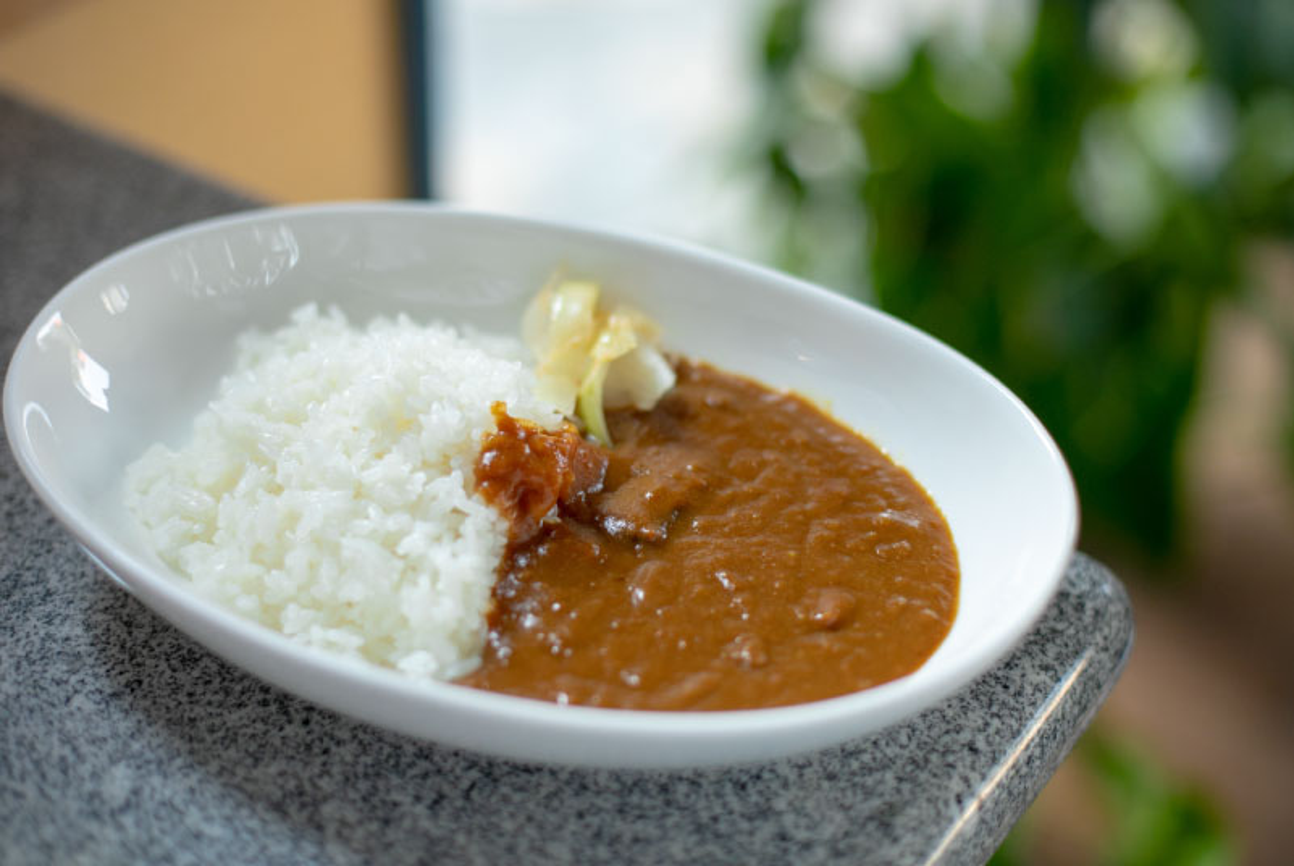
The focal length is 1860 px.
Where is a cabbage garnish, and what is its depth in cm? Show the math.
Pixel: (593, 354)
Opposite edges: (535, 298), (647, 409)
Apparent span = sqrt((647 - 535)**2 + (409 - 298)**2) = 158 px
Actual span ~ 4.1 cm
Depth = focal length * actual span / apparent span = 1860 * 4.1 / 158 = 48.3 cm
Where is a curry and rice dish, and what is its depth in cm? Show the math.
Pixel: (553, 516)
Opposite edges: (146, 458), (953, 580)
Apparent span = sqrt((953 - 146)**2 + (580 - 458)**2) = 816 px
Actual span ~ 19.0 cm
Depth = focal length * actual span / apparent span = 1860 * 19.0 / 816 = 43.3 cm
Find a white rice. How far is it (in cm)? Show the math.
Pixel: (344, 487)
Opposite edges: (154, 545), (558, 419)
Apparent span = sqrt((558 - 154)**2 + (545 - 419)**2) = 423 px
Actual span ~ 9.8 cm
Depth = focal length * actual span / apparent span = 1860 * 9.8 / 423 = 43.1 cm
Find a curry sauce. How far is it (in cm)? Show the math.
Pixel: (711, 556)
Opposite edges: (503, 561), (953, 556)
Apparent span = sqrt((953 - 503)**2 + (561 - 556)**2) = 450 px
Actual span ~ 10.4 cm
Depth = focal length * actual span / apparent span = 1860 * 10.4 / 450 = 43.0 cm
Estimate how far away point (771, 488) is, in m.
0.45
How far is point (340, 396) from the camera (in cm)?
45.0
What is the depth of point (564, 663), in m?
0.40
